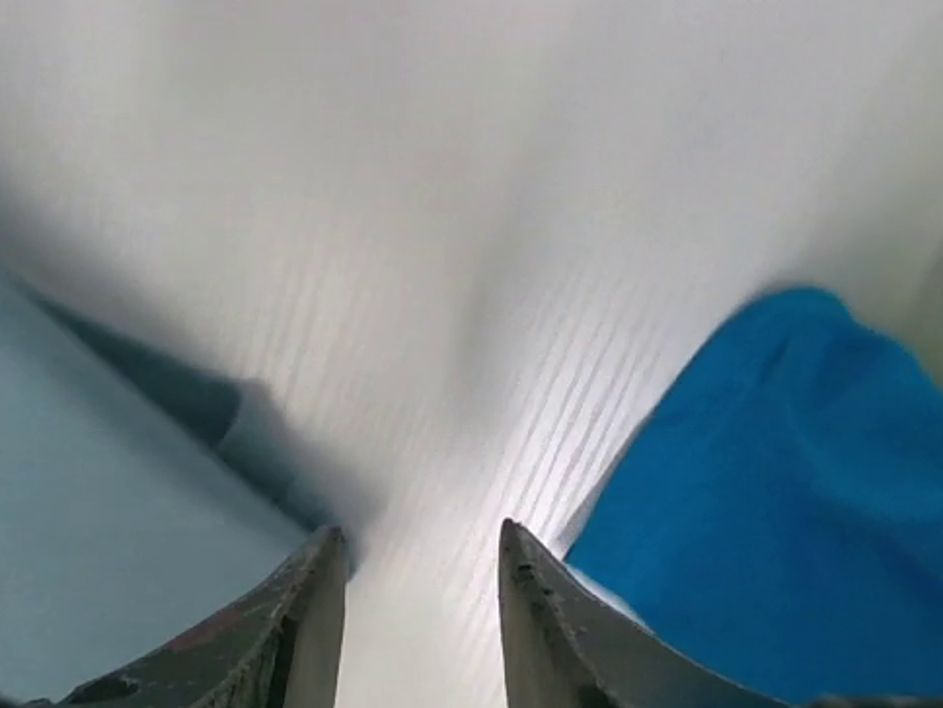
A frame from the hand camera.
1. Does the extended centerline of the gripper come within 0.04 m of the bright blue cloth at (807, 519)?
no
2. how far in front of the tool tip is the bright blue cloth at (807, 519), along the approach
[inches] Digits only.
1.0
